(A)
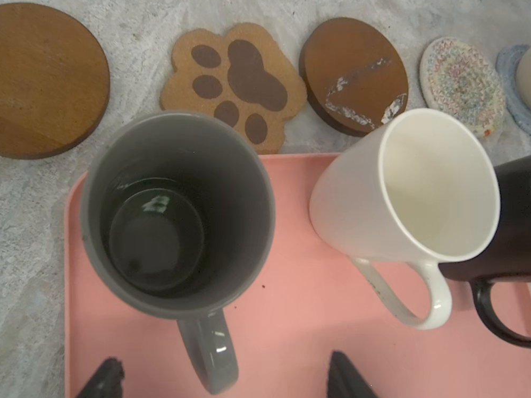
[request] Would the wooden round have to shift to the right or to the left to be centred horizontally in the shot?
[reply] right
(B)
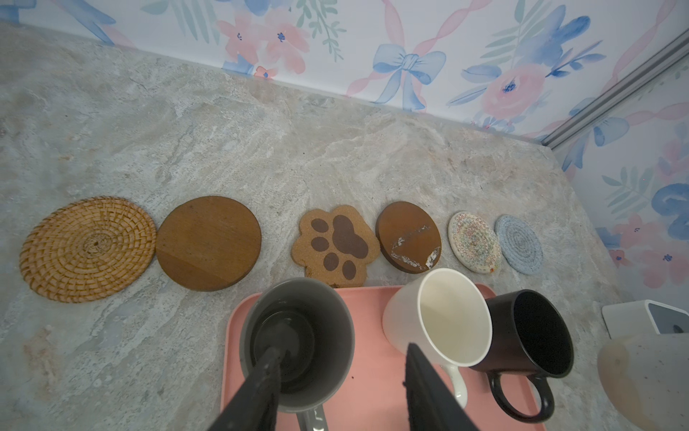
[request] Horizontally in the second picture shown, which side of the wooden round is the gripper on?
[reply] right
